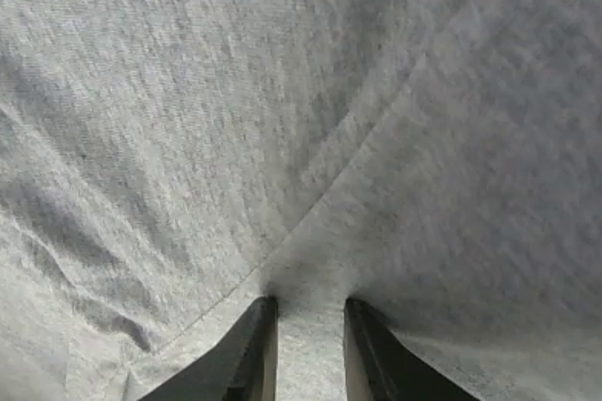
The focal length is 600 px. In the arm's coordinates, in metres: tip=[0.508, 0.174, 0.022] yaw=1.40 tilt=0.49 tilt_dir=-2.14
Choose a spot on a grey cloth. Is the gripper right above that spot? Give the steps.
Grey cloth: at (478, 96)
Spot straight below the gripper: (312, 303)
Offset right in the picture ≈ 0.032 m
Offset up in the picture ≈ 0.063 m
Picture right, in the arm's axes = (cos(yaw), sin(yaw)) = (cos(1.40), sin(1.40)) = (0.170, 0.985)
Picture up, in the arm's axes = (-sin(yaw), cos(yaw)) = (-0.985, 0.170)
Move = offset right * picture right + offset up * picture up = 0.032 * (0.170, 0.985) + 0.063 * (-0.985, 0.170) = (-0.057, 0.042) m
New position = tip + move = (0.508, 0.174) + (-0.057, 0.042) = (0.451, 0.216) m
Distance to move = sqrt((-0.057)^2 + 0.042^2) = 0.071 m
Lined up (within 0.02 m)? 0.071 >= 0.02, so no
